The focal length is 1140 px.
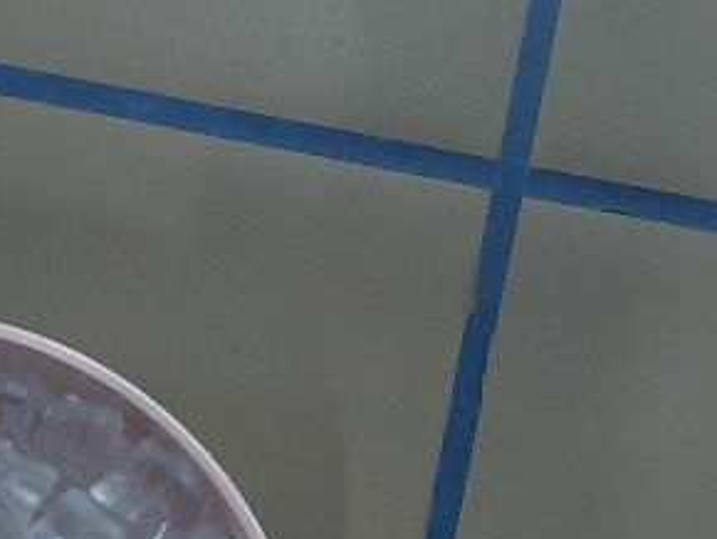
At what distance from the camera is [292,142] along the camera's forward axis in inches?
14.64

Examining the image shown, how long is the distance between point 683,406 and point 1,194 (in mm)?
229

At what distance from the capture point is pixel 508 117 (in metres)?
0.373

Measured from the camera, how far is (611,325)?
0.366 metres

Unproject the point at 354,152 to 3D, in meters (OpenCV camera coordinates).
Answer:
(-0.001, -0.038, 0.372)

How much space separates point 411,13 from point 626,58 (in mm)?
71

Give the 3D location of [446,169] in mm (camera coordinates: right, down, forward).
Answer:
(28, -32, 371)

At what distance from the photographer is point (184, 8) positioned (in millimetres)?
377

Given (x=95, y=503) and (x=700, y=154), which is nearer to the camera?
(x=95, y=503)

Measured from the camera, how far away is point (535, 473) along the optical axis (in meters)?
0.361

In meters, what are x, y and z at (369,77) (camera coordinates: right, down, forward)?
(0.004, -0.062, 0.374)

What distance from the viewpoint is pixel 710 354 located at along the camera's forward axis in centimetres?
36.5

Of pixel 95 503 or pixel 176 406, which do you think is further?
pixel 176 406

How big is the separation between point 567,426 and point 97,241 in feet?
0.531

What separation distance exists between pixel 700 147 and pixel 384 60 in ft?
0.346

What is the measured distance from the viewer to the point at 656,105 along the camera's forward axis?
373 millimetres

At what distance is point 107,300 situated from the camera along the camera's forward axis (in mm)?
366

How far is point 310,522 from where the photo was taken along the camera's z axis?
0.358 m

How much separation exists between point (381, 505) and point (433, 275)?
0.075m

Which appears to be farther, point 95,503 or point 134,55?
point 134,55
